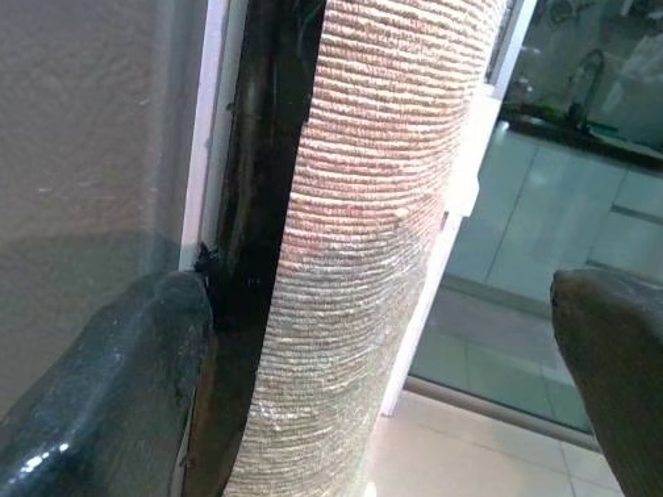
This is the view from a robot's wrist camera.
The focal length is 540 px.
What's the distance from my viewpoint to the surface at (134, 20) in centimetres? 7.7 centimeters
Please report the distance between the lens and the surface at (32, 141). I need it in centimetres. 8.7 centimeters
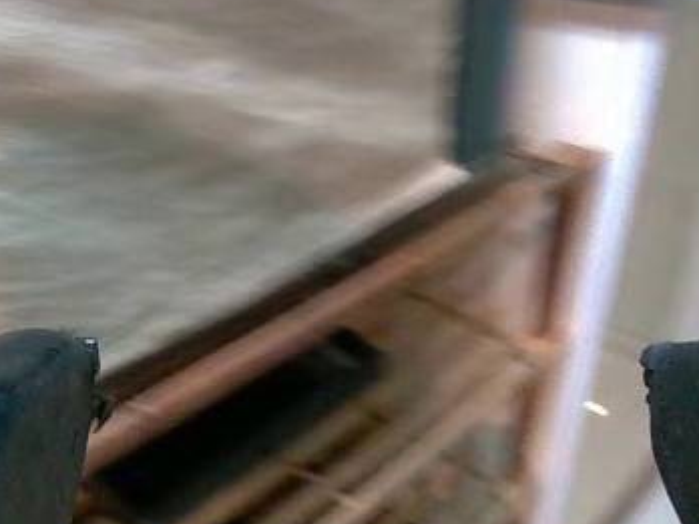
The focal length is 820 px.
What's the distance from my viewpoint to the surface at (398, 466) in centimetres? 67.0 centimeters
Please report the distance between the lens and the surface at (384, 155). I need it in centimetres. 47.1 centimeters
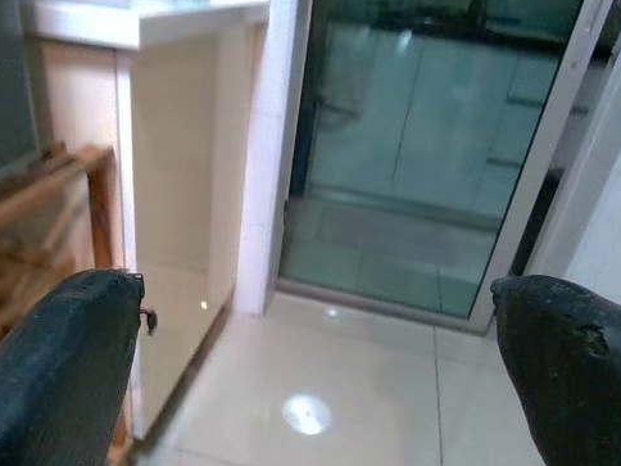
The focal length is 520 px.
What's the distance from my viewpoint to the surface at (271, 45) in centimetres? 103.0 centimeters
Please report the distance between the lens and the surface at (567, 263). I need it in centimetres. 116.2 centimeters
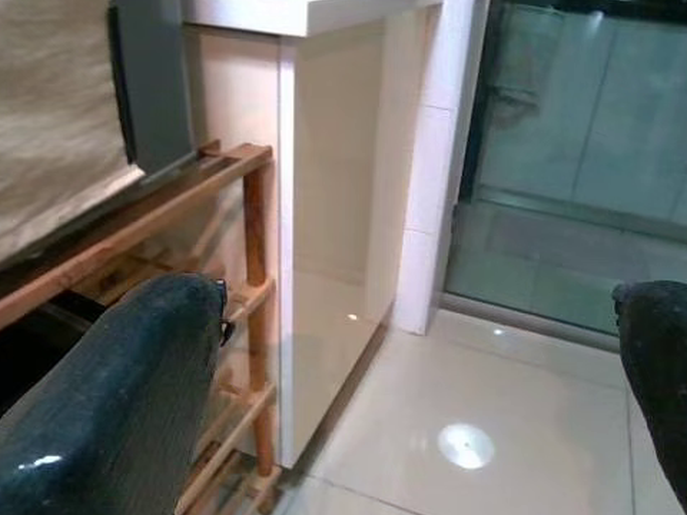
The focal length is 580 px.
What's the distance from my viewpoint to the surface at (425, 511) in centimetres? 96.3 centimeters
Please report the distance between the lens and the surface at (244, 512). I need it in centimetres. 92.5 centimeters
